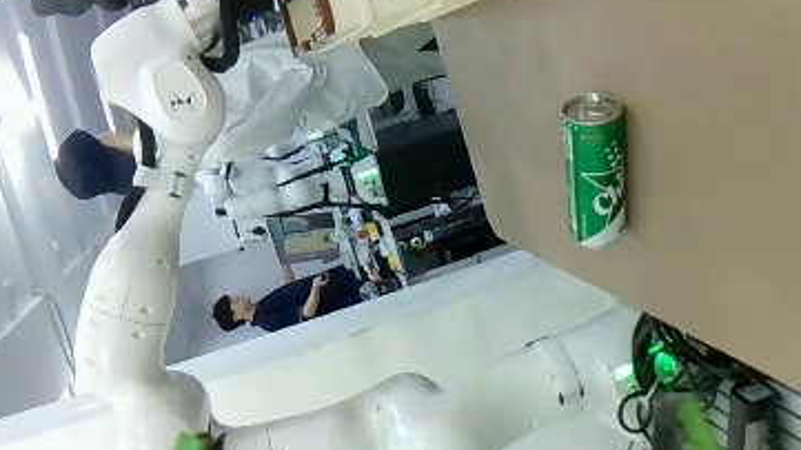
Let's figure out how wide the green can at (595, 129) is. (in mm) Roughly is fine. Digits only.
50

What's the span of the green can at (595, 129) along its longest direction, in mm? Roughly is fine. Digits only.
137

For this image, determine the depth of the green can at (595, 129). (in mm) Roughly is fine. Digits only.
647

